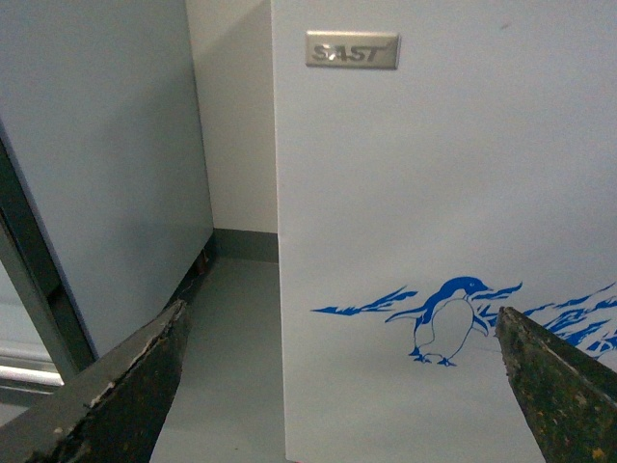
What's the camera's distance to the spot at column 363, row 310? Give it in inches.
About 16.4 in
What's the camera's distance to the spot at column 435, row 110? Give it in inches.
About 11.8 in
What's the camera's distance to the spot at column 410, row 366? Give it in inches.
About 17.7 in
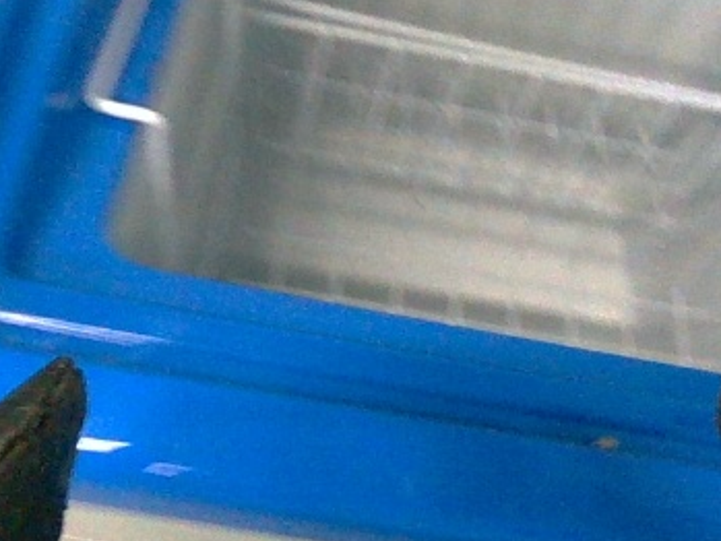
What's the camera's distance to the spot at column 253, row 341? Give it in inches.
About 8.0 in
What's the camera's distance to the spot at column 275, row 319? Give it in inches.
About 8.2 in
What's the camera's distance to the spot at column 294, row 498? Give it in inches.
About 7.0 in
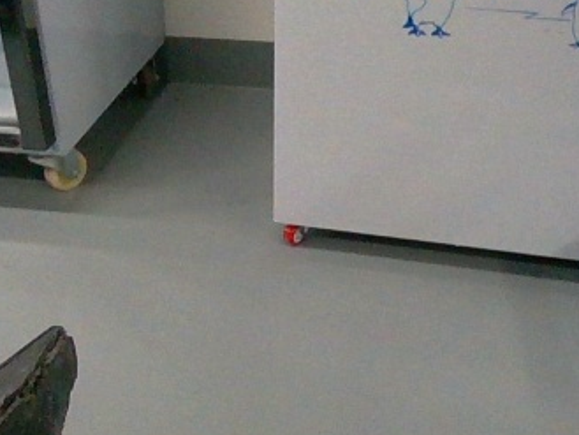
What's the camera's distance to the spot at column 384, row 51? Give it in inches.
About 31.3 in
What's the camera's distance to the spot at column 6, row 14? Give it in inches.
About 33.8 in
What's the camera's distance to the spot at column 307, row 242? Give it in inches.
About 39.2 in
